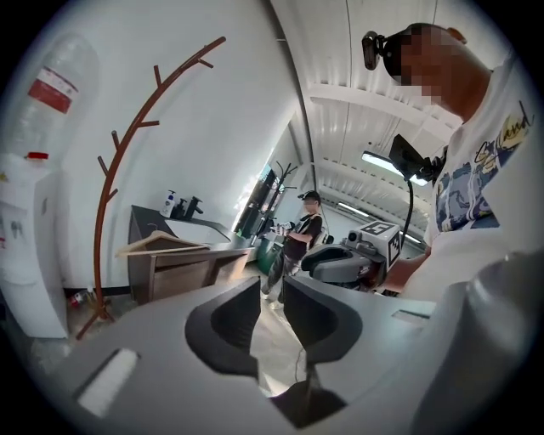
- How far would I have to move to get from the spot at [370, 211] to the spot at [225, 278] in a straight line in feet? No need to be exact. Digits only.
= 15
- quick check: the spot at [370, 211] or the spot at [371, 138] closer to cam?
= spot at [371, 138]
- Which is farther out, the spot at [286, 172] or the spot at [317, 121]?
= spot at [317, 121]
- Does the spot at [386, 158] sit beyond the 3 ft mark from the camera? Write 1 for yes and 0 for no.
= 1
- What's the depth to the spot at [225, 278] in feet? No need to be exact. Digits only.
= 3
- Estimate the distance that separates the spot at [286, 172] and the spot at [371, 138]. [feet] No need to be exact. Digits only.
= 5
